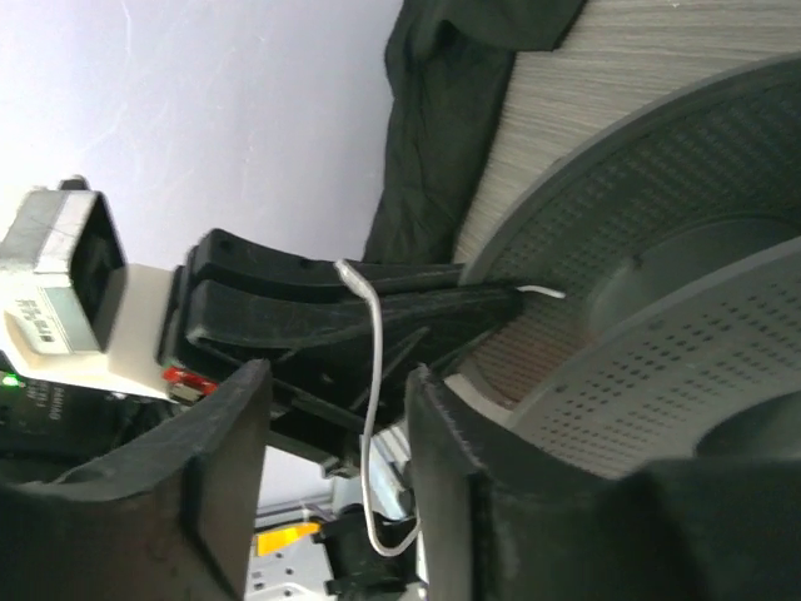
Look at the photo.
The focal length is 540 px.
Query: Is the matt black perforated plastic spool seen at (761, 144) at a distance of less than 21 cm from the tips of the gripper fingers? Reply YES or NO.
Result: YES.
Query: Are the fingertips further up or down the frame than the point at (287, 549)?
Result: Up.
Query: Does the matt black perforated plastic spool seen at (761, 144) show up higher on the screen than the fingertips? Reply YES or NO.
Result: YES.
